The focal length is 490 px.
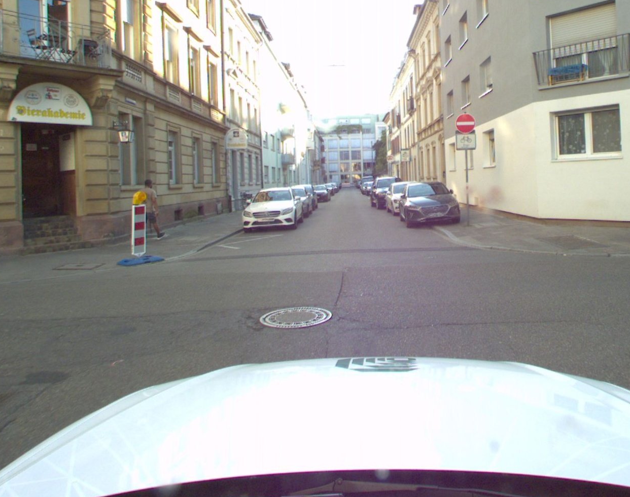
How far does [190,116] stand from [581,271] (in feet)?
56.7

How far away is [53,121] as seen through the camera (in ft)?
41.5

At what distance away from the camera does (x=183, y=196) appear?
20011 millimetres

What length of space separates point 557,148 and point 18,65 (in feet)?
43.7

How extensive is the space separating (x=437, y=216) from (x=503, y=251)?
566 centimetres

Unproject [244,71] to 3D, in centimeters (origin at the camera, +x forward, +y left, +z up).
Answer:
(3071, 441, 1118)

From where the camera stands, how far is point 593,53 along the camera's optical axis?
1127 centimetres

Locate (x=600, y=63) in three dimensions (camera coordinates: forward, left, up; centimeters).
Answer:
(1142, -738, 466)

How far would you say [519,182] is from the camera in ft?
47.1

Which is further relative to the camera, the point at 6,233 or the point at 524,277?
the point at 6,233

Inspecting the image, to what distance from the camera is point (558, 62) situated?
40.0ft

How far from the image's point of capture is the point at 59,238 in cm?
1330

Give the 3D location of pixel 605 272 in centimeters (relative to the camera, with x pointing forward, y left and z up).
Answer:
(703, -434, -36)

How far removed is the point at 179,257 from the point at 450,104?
17.8 m

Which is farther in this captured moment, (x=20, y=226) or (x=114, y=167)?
(x=114, y=167)

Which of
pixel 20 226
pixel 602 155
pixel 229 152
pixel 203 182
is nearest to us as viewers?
pixel 602 155

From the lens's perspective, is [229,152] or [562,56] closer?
[562,56]

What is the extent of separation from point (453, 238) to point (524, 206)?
3.30 metres

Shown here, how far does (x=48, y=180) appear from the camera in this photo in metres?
14.5

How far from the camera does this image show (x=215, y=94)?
24.8m

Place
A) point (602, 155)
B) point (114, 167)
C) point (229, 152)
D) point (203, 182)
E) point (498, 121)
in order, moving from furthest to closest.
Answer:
point (229, 152) → point (203, 182) → point (498, 121) → point (114, 167) → point (602, 155)

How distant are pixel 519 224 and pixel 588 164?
253cm

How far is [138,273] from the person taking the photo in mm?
9496
